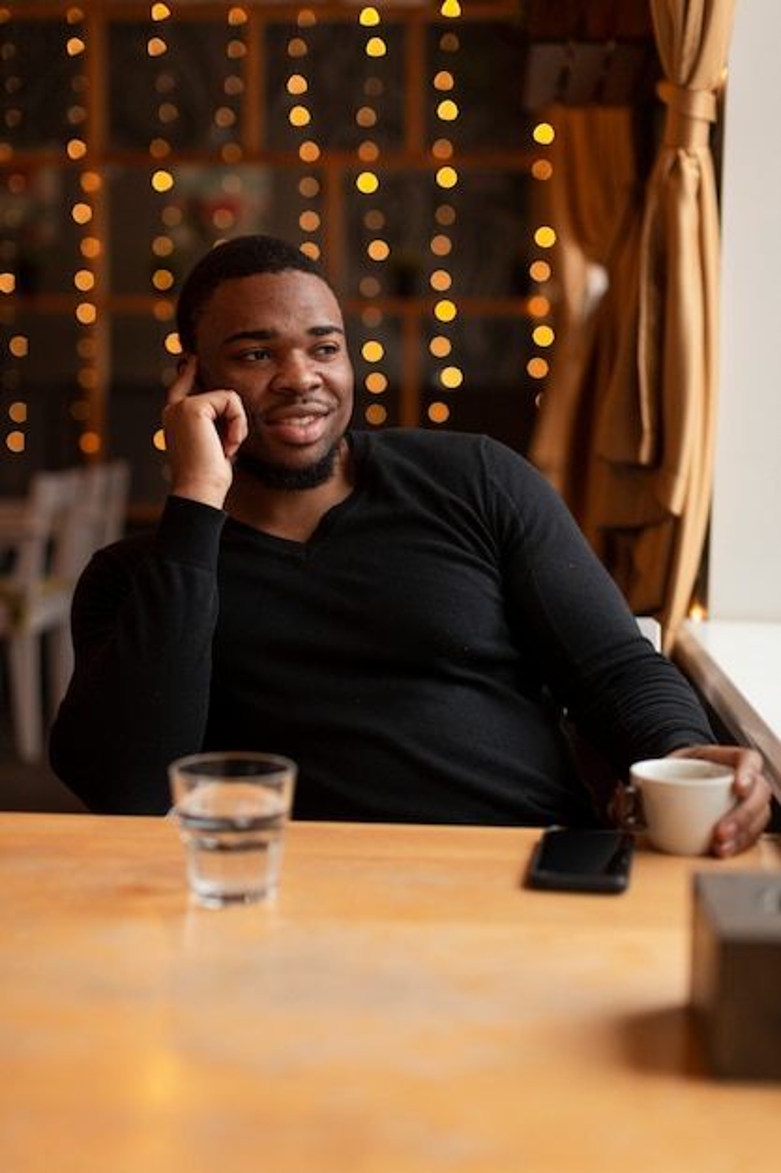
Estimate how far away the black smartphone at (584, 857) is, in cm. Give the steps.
Edge pixels: (529, 860), (632, 864)
True span across the line of sight ≈ 8.3 cm
Apparent span = √((632 - 529)² + (864 - 860)²) = 103 px
Focal length ≈ 1580 px
Depth = focal length × true span / apparent span = 1580 × 8.3 / 103 = 127.3 cm
